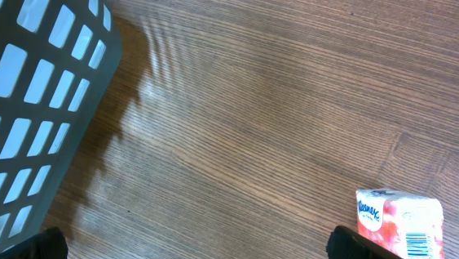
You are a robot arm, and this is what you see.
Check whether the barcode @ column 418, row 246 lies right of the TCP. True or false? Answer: True.
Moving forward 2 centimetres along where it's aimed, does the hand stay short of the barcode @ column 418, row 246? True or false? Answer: True.
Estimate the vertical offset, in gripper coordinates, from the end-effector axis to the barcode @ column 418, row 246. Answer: 5.2 centimetres down.
